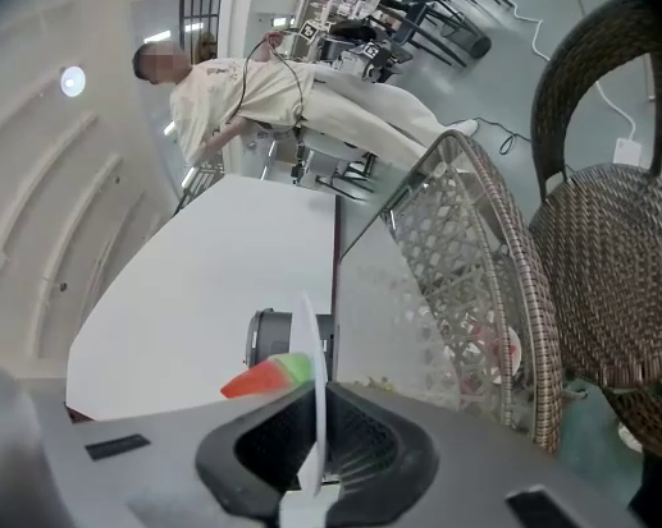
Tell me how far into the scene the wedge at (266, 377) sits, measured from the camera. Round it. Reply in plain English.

Close to 0.1 m.

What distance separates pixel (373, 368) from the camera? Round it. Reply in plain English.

It's about 0.4 m away.

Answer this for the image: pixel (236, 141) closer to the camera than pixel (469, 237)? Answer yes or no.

no

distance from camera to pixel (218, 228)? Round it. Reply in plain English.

2.4 m.

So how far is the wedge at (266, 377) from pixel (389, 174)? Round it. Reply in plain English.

About 2.2 m.

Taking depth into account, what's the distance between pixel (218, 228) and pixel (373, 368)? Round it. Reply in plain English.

Straight line: 2.7 m.

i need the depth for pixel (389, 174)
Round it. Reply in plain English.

Its depth is about 1.9 m.

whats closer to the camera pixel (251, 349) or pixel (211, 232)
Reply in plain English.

Pixel (251, 349), by the look of it.

